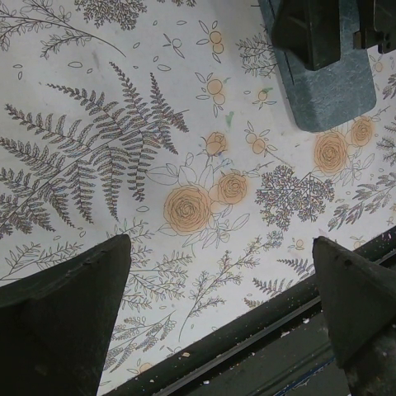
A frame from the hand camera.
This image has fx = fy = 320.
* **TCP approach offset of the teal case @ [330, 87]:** 149 millimetres
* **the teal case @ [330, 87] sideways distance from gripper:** right: 85 millimetres
